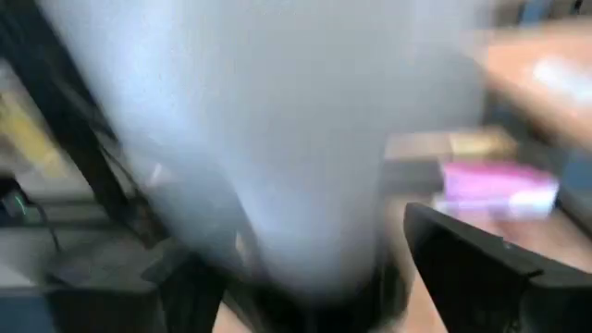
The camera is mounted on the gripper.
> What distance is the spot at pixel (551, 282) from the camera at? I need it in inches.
About 2.1 inches from the camera.
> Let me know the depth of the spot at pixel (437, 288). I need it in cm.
It's roughly 8.6 centimeters from the lens.
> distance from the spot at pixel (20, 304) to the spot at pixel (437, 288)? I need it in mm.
They're about 92 millimeters apart.
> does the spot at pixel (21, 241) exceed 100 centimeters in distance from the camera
No
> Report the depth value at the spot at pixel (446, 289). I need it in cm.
Somewhere near 8.2 centimeters.
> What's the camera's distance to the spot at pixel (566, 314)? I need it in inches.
It's 2.0 inches away.
